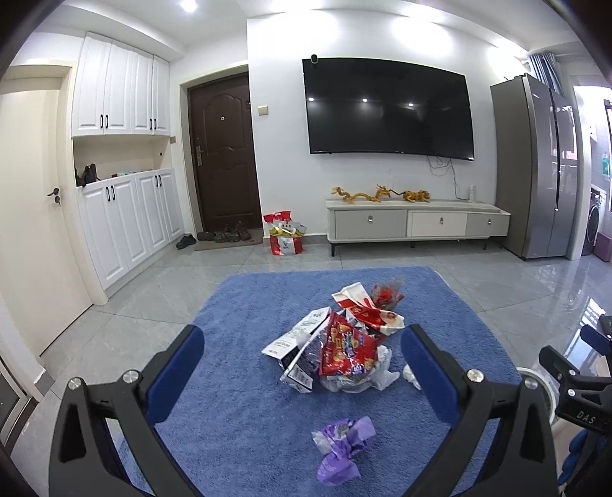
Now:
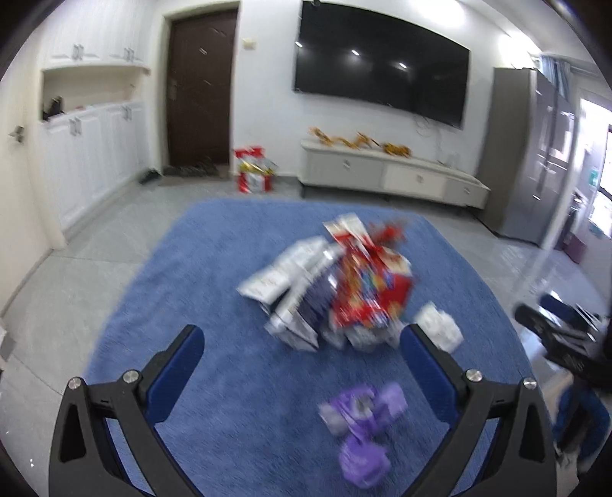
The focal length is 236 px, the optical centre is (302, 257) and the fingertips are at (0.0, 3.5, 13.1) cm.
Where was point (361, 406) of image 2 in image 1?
[339, 432]
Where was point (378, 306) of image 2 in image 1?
[355, 360]
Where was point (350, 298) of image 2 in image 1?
[335, 355]
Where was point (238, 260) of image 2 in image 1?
[262, 326]
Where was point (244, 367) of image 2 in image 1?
[262, 406]
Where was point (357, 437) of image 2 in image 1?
[335, 454]
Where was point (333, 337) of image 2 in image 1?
[328, 383]
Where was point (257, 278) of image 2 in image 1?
[275, 340]
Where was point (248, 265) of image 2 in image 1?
[270, 330]
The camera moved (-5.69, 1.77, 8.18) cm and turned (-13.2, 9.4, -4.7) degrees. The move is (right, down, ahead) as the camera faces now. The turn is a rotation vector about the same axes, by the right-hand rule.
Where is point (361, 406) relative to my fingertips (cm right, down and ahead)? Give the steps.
Match in image 1: (339, 432)
Lens distortion: noticeable, but triangulation still works here
Corrected for the turn = (339, 432) rotated by (13.2, -9.4, 4.7) degrees = (287, 359)
Shift in x = 287 − 361 = -74 px
Pixels from centre = 287 − 302 = -15 px
Depth = (focal length × move right − pixels from centre × move ahead) / shift = (236 × (-5.69) − (-15) × 8.18) / (-74) = (-1342.84 − (-122.7)) / (-74) = -1220.14 / (-74) = 16.5 cm
Right of the camera ≈ 5.0 cm
Down from the camera ≈ 12.5 cm
From the fingertips = (right, down, depth) − fingertips = (5.0, 12.5, 16.5) − (0.0, 3.5, 13.1) = (5.0, 9.0, 3.4) cm
Between the fingers? no
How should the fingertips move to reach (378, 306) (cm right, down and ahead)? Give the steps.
Match in image 1: (355, 360)
Lens distortion: small
Corrected for the turn = (355, 360) rotated by (13.2, -9.4, 4.7) degrees = (307, 301)
Shift in x = 307 − 378 = -71 px
Pixels from centre = 307 − 302 = 5 px
Depth = (focal length × move right − pixels from centre × move ahead) / shift = (236 × (-5.69) − 5 × 8.18) / (-71) = (-1342.84 − 40.9) / (-71) = -1383.74 / (-71) = 19.5 cm
Right of the camera ≈ 6.6 cm
Down from the camera ≈ 4.3 cm
From the fingertips = (right, down, depth) − fingertips = (6.6, 4.3, 19.5) − (0.0, 3.5, 13.1) = (6.6, 0.8, 6.4) cm
Between the fingers? no
